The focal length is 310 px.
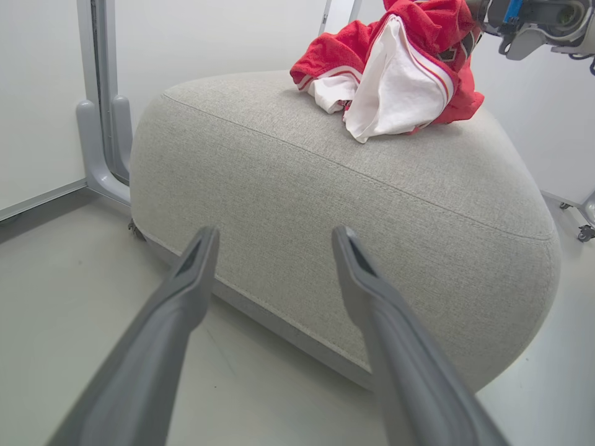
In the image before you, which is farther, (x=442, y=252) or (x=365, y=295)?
(x=442, y=252)

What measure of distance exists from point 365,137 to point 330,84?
0.094 metres

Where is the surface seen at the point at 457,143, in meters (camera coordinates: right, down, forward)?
(0.201, -0.100, 0.380)

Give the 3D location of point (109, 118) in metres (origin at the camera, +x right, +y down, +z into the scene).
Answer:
(-0.400, -0.223, 0.614)

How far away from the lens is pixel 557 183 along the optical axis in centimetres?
131.0

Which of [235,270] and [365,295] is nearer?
[365,295]

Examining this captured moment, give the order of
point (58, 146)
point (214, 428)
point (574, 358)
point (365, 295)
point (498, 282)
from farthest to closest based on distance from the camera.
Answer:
point (574, 358) > point (58, 146) > point (214, 428) > point (498, 282) > point (365, 295)

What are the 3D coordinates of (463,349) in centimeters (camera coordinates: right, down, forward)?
(16.6, 12.7, 30.6)

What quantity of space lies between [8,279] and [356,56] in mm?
644

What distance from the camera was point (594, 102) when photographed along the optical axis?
3.635 feet

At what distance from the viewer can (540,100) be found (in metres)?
1.171

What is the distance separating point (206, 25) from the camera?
2.407 feet

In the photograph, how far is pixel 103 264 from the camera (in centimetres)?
54.9

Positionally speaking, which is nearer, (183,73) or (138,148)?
(138,148)

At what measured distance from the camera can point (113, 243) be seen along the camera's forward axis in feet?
1.956

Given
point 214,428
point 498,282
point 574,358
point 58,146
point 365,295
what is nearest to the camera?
point 365,295

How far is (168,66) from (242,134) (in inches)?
19.81

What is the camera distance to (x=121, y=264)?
0.559m

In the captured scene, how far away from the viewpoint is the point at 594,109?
1.120 metres

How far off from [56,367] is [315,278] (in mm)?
379

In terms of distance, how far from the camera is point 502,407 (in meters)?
0.512

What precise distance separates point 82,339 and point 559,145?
1684 mm

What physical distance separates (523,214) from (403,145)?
0.440ft
